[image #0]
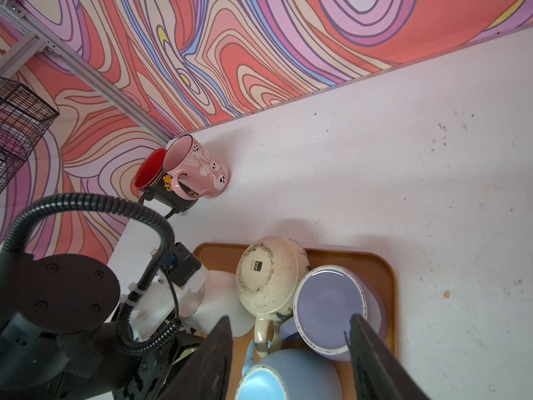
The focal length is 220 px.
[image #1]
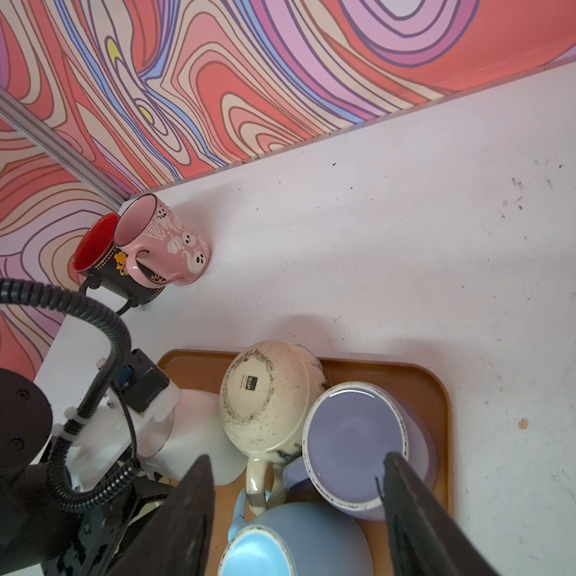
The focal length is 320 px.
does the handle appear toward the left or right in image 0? left
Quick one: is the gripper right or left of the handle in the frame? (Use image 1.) right
